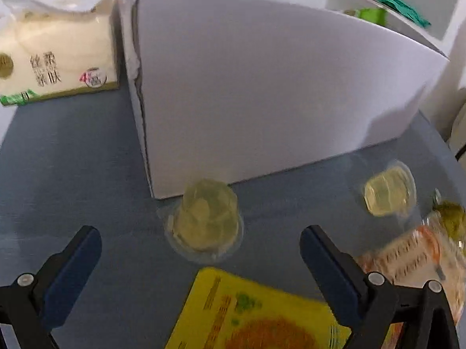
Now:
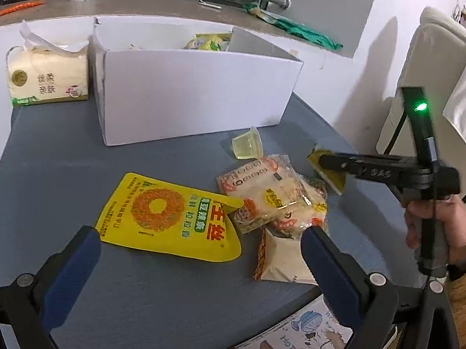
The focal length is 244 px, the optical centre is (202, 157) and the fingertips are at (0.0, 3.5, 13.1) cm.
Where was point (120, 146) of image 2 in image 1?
[179, 197]
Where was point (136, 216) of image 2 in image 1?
out of view
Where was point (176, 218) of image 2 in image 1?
out of view
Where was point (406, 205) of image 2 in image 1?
out of view
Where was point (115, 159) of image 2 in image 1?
[172, 228]
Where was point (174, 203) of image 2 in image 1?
out of view
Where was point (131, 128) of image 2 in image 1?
[197, 157]
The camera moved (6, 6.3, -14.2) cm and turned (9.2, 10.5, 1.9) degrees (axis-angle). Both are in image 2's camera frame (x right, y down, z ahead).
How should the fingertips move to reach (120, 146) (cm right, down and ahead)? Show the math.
Same point in image 1: (179, 197)
Lens distortion: small
With the camera's turn undone = (179, 197) rotated by (-9.2, -10.5, -1.9) degrees = (133, 243)
Parallax in y = 243 - 146 = 97 px
Pixels from centre = 243 - 157 = 86 px
Depth = (focal length × move down - pixels from centre × move ahead) / parallax = (244 × 6.3 - 86 × (-14.2)) / 97 = (1537.2 - (-1221.2)) / 97 = 2758.4 / 97 = 28.4 cm
Right of the camera ≈ -9.9 cm
Down from the camera ≈ -1.4 cm
From the fingertips = (right, down, depth) - fingertips = (-9.9, -1.4, 28.4) - (0.0, 3.5, 13.1) = (-9.9, -4.9, 15.3) cm
Between the fingers? no
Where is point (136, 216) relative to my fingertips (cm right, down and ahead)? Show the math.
Same point in image 1: out of view, so can't triangulate
Estimated depth ≈ 20.2 cm
Right of the camera ≈ -5.7 cm
Down from the camera ≈ 5.1 cm
From the fingertips = (right, down, depth) - fingertips = (-5.7, 5.1, 20.2) - (0.0, 3.5, 13.1) = (-5.7, 1.6, 7.1) cm
Between the fingers? no
